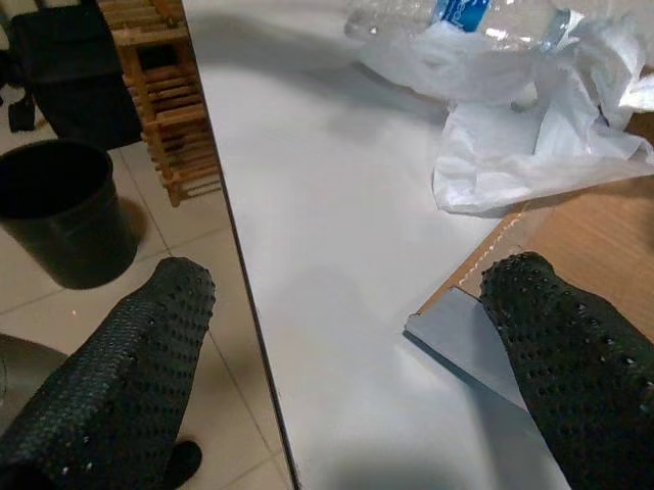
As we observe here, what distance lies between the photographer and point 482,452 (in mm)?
94

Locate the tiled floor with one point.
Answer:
(227,296)

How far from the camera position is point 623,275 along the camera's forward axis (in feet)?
0.45

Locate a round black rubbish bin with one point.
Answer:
(61, 209)

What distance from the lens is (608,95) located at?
6.45 inches

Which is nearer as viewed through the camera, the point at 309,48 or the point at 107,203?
the point at 309,48

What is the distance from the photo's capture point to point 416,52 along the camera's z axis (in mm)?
207

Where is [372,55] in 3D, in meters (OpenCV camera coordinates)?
(0.024, -0.095, 0.211)

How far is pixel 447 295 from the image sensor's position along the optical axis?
11.8 centimetres

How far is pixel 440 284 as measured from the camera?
12.7cm

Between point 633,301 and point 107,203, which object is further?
point 107,203

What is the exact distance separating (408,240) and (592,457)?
83mm

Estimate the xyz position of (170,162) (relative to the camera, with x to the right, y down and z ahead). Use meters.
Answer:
(-0.380, -0.184, 0.990)

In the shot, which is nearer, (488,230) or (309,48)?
(488,230)

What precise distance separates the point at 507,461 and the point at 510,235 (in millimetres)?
77

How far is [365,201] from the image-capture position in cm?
15.2

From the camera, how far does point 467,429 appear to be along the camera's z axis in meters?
0.10

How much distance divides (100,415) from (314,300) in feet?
0.24

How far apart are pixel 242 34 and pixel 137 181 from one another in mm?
985
